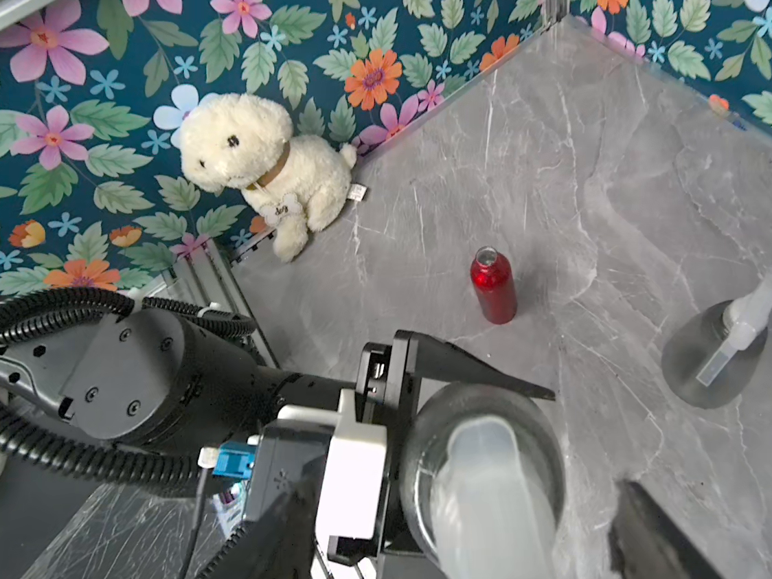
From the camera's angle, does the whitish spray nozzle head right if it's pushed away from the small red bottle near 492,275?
yes
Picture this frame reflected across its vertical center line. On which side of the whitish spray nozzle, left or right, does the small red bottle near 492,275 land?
right
